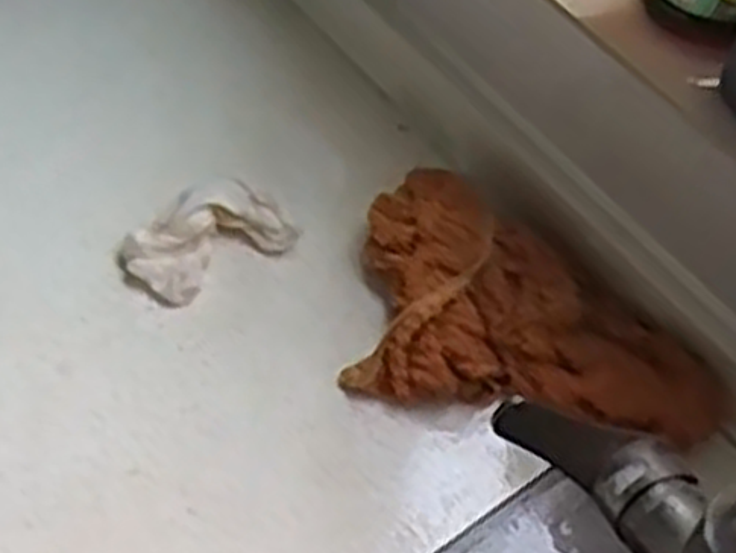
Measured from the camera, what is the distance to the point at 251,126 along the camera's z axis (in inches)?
30.13

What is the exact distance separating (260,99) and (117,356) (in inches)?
9.57

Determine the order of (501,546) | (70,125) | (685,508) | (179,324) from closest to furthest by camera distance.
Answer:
(685,508) < (501,546) < (179,324) < (70,125)

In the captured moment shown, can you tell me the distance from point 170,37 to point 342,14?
4.83 inches

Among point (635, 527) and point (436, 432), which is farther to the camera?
point (436, 432)

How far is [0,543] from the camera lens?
543 mm

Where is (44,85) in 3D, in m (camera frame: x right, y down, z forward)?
(-0.194, -0.115, 0.704)

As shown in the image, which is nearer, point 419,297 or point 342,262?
point 419,297

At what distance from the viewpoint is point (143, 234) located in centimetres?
62.1

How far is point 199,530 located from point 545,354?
18.8cm

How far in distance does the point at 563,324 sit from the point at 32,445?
0.875 feet

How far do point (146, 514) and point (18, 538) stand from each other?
5.8cm

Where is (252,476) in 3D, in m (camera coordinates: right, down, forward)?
(-0.055, 0.096, 0.563)

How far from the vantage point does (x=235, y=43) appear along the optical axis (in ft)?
2.537

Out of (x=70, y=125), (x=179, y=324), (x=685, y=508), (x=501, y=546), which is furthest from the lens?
(x=70, y=125)

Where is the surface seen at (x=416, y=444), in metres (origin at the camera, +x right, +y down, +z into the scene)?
(0.024, 0.083, 0.575)

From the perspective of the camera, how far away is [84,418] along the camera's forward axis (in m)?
0.577

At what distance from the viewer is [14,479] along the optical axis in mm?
559

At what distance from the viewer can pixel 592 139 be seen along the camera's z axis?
2.143 feet

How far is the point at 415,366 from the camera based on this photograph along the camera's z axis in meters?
0.572

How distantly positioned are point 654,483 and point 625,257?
0.532 feet

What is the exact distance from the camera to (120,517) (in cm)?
54.9

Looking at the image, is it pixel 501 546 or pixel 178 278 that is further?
pixel 178 278
